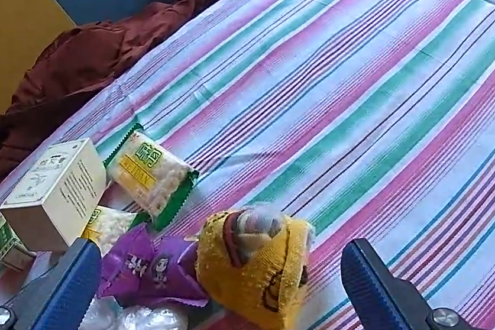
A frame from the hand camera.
- Would `dist(the snack packet @ (154, 177)) > dist(the plush toy)` evaluate to true, with dist measured from the camera?
A: yes
B: no
- A
- Would the snack packet @ (154, 177) need a longer hook than the plush toy to pull it in to the camera?
A: no
B: yes
- B
- To move the plush toy onto the spot of the snack packet @ (154, 177) by the shortest path, which way does it go in the image, left or right?
A: left
B: right
- A
- A scan reads the image's pixels row by row starting from the bottom. Which does it reach first, the snack packet @ (154, 177) or the plush toy?
A: the snack packet
B: the plush toy
- B
- Does the snack packet @ (154, 177) come before or after the image centre in a left-to-right scan?
A: after
B: before
- B
- If the plush toy and the purple wrapper were packed in a box in reverse order from how the photo shows them, which side would the purple wrapper be on, left or right?
A: right
B: left
- A
